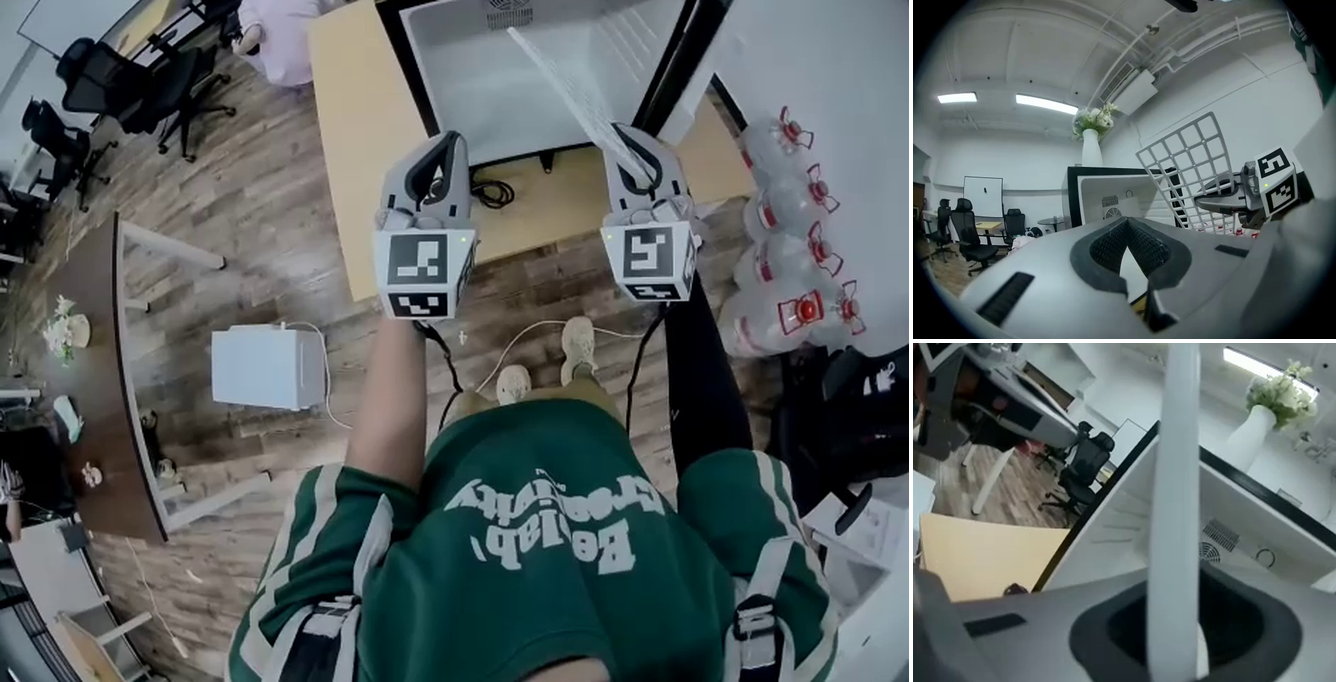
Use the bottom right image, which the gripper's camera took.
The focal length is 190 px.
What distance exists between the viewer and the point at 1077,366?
3.976m

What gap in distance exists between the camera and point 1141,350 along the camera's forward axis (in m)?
3.207

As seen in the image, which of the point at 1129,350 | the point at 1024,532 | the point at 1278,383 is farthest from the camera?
the point at 1129,350

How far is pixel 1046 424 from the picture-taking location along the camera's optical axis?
167mm

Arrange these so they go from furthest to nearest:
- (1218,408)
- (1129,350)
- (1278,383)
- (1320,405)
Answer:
(1129,350), (1218,408), (1320,405), (1278,383)

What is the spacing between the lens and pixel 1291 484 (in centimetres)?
213.0

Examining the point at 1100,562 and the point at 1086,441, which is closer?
the point at 1100,562

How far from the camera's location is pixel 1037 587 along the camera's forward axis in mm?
406

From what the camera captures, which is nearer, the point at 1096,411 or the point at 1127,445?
the point at 1127,445

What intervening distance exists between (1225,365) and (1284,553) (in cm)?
311.1

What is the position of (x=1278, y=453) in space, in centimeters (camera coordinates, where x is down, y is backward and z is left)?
(-88.0, -222.8, -246.1)

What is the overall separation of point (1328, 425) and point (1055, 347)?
6.403 meters

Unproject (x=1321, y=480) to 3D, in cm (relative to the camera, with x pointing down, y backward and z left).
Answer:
(-33.2, -184.3, -304.3)

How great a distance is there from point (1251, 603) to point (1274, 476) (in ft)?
10.573

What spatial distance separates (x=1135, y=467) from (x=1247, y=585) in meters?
0.282

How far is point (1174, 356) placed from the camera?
0.075 metres

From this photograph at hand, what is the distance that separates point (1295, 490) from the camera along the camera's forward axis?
6.849ft

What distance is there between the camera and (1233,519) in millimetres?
407

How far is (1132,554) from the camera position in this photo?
518 mm

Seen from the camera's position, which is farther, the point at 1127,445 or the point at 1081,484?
the point at 1127,445

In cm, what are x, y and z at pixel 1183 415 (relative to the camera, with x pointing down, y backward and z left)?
(-4.2, -7.1, -2.4)

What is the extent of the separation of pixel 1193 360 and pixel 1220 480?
0.711 ft

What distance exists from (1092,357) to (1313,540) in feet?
16.083
